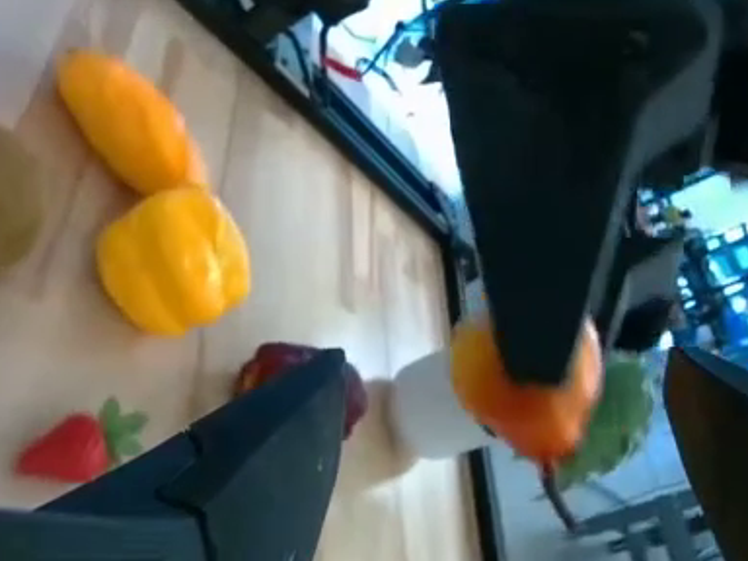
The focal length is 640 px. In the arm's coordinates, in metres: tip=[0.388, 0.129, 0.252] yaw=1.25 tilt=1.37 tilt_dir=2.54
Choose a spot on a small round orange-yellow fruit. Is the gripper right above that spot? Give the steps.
Small round orange-yellow fruit: at (536, 415)
Going straight down, the gripper lands at: (524, 381)
Gap right in the picture ~ 0.015 m
Gap up in the picture ~ 0.004 m
Picture right, in the arm's axes = (cos(yaw), sin(yaw)) = (cos(1.25), sin(1.25)) = (0.315, 0.949)
Picture up, in the arm's axes = (-sin(yaw), cos(yaw)) = (-0.949, 0.315)
Move = gap right * picture right + gap up * picture up = 0.015 * (0.315, 0.949) + 0.004 * (-0.949, 0.315) = (0.001, 0.015) m
Target = tip + move = (0.388, 0.129) + (0.001, 0.015) = (0.389, 0.144) m
Length of the move = sqrt(0.001**2 + 0.015**2) = 0.015 m
Lined up (within 0.02 m)? 0.015 < 0.02, so yes
